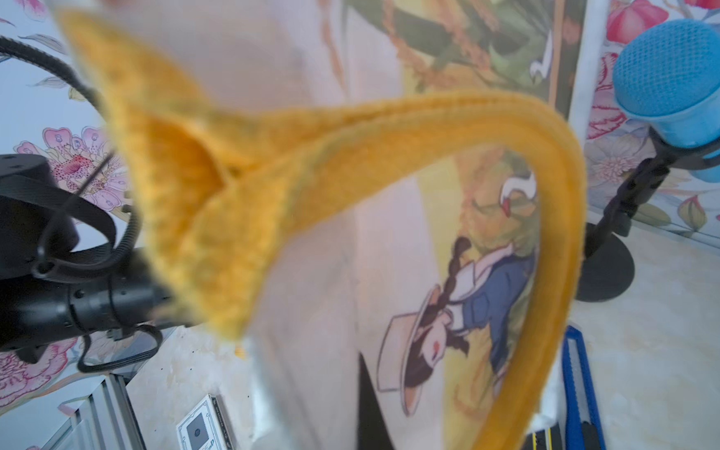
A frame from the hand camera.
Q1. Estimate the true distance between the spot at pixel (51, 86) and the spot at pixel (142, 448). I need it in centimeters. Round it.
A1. roughly 53cm

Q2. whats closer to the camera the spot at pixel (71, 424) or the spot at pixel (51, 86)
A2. The spot at pixel (51, 86) is closer to the camera.

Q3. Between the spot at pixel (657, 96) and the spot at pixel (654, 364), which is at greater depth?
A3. It would be the spot at pixel (654, 364).

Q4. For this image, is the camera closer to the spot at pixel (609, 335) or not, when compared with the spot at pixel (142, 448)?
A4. Yep

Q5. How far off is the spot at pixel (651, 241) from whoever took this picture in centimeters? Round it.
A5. Depth: 41cm.

